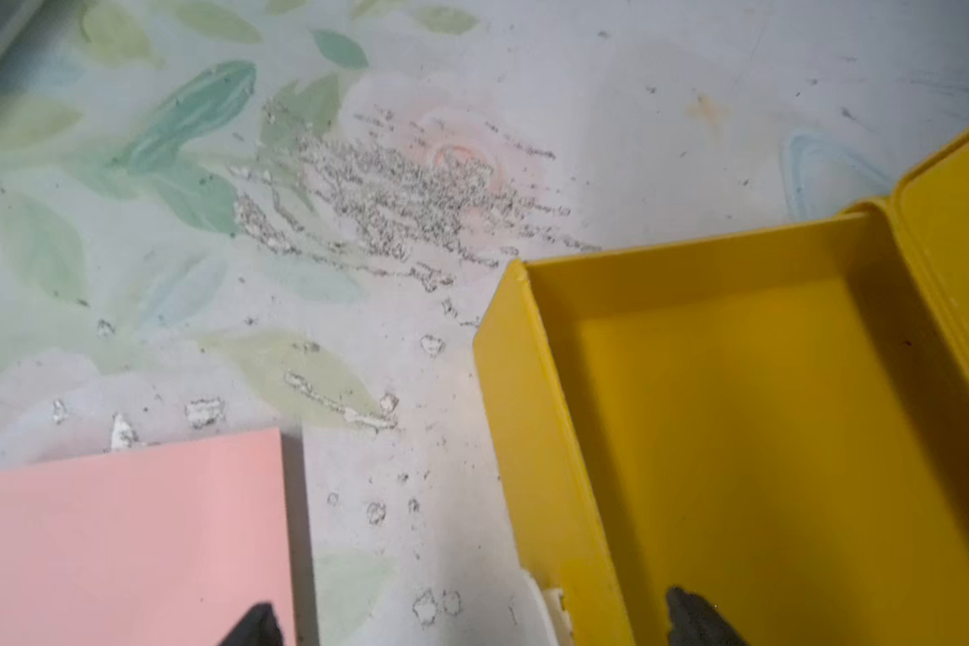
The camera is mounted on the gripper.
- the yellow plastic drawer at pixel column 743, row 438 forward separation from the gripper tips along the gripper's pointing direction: 10.7 cm
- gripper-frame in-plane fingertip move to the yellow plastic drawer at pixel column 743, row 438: 10.4 cm to the right / 5.1 cm down
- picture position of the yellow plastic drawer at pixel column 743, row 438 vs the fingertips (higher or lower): higher
